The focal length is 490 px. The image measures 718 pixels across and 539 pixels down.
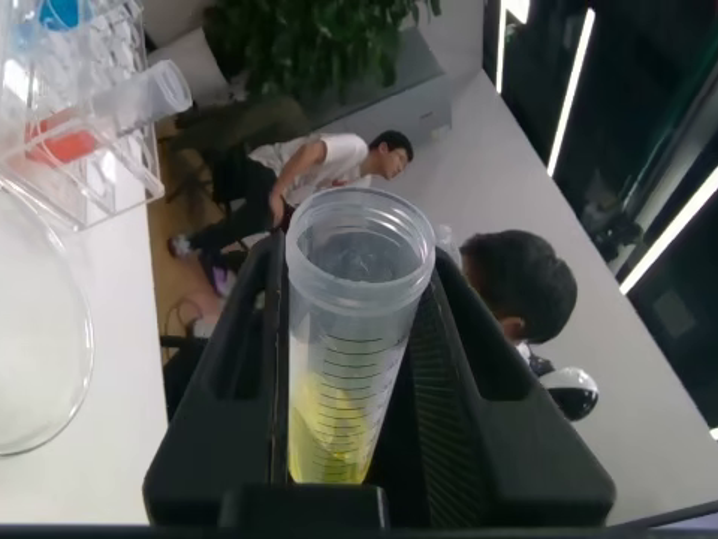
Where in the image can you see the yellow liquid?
(328, 427)

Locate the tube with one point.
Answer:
(349, 345)

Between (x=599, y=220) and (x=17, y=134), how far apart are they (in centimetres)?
531.7

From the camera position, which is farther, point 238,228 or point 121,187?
point 238,228

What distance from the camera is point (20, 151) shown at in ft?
0.902

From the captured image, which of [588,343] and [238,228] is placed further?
[588,343]

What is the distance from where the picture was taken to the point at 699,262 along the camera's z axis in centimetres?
425.8

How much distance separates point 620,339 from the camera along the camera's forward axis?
2.857 metres

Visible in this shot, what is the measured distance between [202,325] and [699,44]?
3716 mm

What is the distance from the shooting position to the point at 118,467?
0.283 meters

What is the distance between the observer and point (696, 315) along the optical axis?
174.98 inches

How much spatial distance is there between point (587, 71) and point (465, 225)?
7.378ft

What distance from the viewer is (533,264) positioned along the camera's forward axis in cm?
85.1

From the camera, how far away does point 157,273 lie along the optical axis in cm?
198.5

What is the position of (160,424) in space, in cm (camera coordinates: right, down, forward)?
(-14.6, 11.4, 34.3)

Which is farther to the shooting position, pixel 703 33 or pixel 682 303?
pixel 682 303

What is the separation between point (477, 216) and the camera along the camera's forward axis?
3380mm

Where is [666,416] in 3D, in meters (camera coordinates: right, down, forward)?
(1.570, 0.758, 2.641)

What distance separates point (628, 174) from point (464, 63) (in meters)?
1.813
